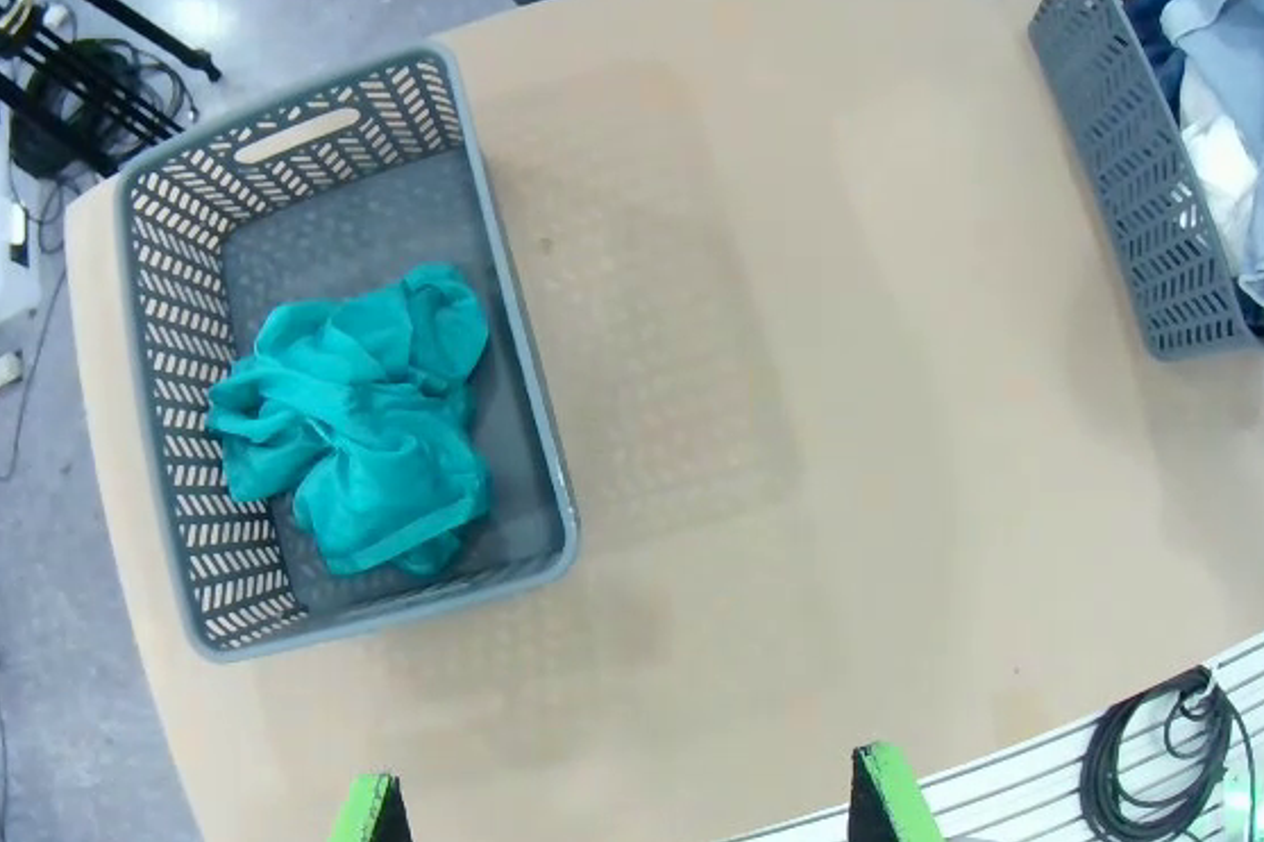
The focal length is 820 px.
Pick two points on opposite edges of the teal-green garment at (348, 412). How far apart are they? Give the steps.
Real size ≈ 16.2 cm
Opposite edges: (348, 300), (348, 573)
Size in the image = 573 − 300 = 273 px
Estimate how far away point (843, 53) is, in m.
0.50
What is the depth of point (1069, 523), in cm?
49.4
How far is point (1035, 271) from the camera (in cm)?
49.3
